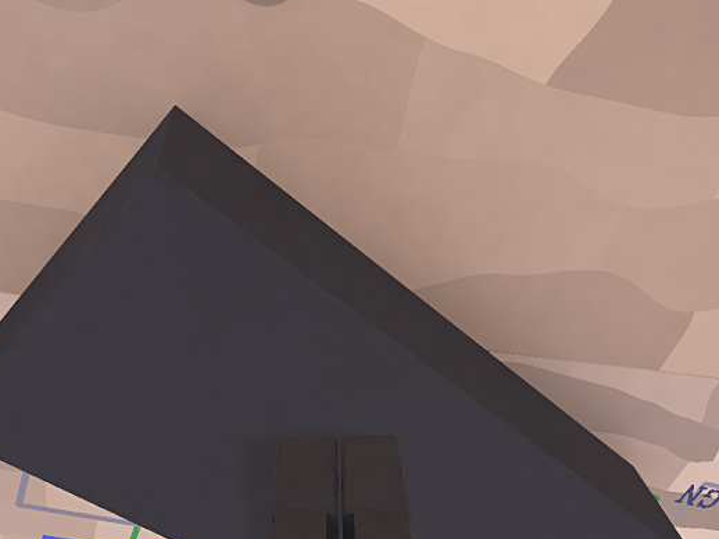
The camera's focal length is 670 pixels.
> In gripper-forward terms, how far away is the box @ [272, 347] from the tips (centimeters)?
3.1 centimeters
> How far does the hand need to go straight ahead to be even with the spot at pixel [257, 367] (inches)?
1.2 inches
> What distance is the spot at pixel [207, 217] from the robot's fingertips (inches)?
2.0 inches
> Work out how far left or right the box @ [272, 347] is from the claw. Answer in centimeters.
1.4 centimeters left
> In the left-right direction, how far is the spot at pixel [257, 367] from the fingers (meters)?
0.017 meters left
